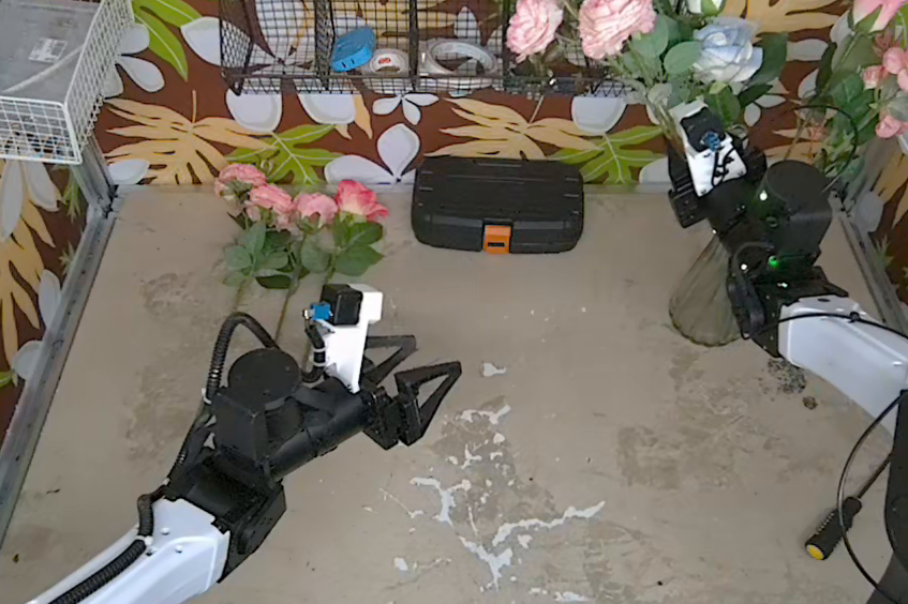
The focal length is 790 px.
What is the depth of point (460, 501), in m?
0.91
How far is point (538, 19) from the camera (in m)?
0.76
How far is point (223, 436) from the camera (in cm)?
62.0
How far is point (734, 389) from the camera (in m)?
1.01
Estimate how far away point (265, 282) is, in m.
1.12
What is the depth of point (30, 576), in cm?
86.8
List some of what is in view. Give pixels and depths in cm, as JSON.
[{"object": "black yellow screwdriver", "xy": [818, 544], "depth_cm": 85.9}, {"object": "white wire basket", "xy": [13, 57], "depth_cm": 86.5}, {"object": "blue object in basket", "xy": [354, 47], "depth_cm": 97.7}, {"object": "black tool case orange latch", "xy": [496, 206], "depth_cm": 115.0}, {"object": "tape roll in basket", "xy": [455, 54], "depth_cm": 100.1}]
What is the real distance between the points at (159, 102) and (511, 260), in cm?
56.4
